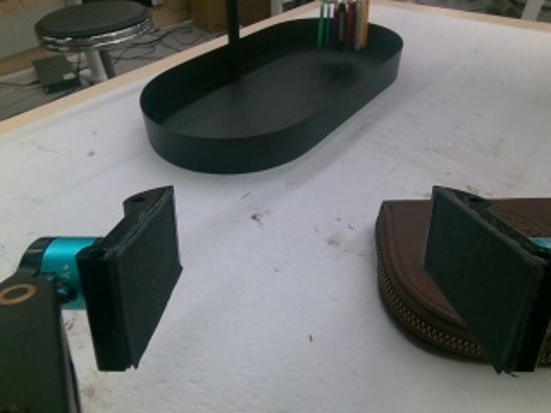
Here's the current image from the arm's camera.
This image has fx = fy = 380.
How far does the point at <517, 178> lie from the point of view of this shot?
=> About 26.0 cm.
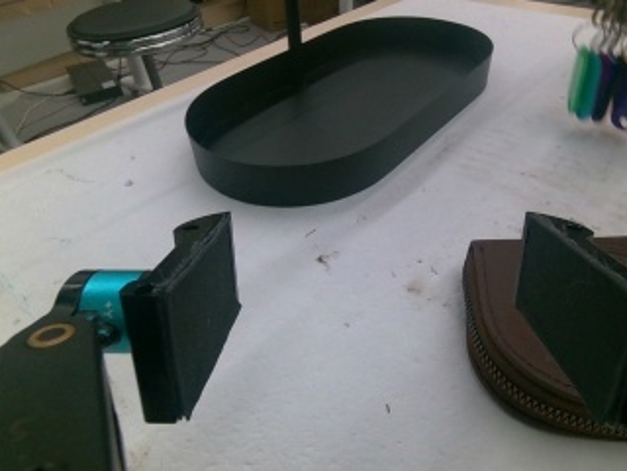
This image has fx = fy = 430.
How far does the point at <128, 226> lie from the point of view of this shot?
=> About 26.6 cm.
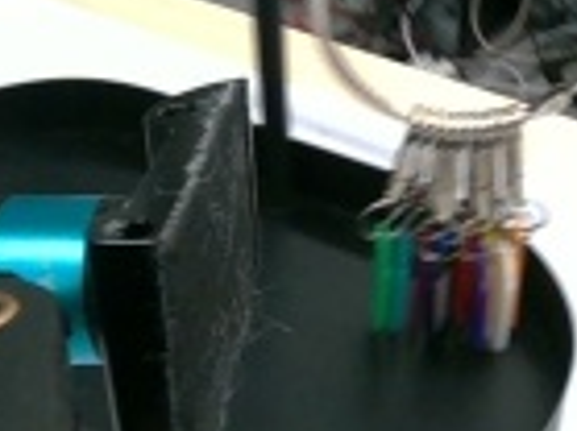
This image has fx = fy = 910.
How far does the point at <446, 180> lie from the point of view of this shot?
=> About 26.9 cm.
